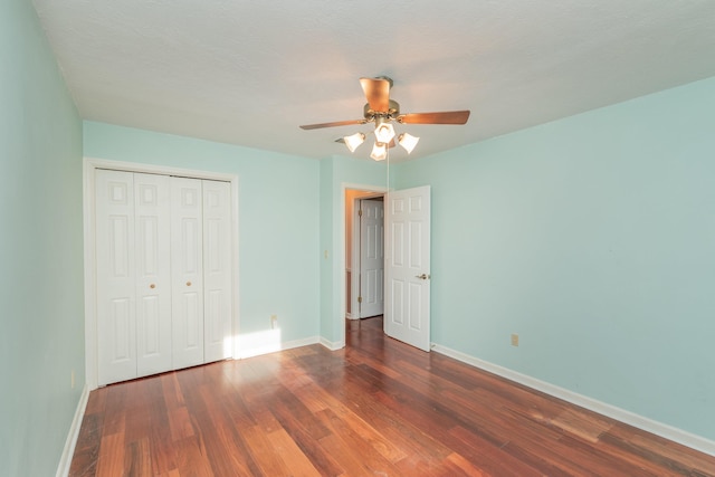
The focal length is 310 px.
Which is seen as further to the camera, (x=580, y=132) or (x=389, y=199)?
(x=389, y=199)

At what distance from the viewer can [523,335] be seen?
294 cm

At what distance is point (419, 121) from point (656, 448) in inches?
103

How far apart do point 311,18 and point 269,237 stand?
2.60 meters

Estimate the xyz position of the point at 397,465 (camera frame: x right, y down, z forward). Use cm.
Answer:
(24, 137, 190)

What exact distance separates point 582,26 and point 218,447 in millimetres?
3150

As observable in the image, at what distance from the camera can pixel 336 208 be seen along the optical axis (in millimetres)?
3812

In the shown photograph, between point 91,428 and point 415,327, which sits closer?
point 91,428

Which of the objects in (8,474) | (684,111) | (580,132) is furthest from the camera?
(580,132)

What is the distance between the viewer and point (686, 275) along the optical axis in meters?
2.09

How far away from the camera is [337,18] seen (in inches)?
56.2

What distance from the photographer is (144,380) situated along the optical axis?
3.00 metres

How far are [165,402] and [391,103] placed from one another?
2.93 meters

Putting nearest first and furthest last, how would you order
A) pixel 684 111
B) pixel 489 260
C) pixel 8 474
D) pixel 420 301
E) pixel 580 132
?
pixel 8 474 → pixel 684 111 → pixel 580 132 → pixel 489 260 → pixel 420 301

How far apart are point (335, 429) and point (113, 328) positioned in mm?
2271

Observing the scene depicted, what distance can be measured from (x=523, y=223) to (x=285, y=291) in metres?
2.70

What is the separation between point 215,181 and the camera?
11.2 feet

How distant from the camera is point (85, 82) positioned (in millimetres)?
2023

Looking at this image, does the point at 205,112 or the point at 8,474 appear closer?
the point at 8,474

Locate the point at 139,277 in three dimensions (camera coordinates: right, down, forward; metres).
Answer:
(-2.10, 0.38, 3.02)

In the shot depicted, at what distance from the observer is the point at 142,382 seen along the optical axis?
116 inches

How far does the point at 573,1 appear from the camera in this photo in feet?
4.38

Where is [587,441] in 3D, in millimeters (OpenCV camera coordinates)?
(1552, 1374, 2119)
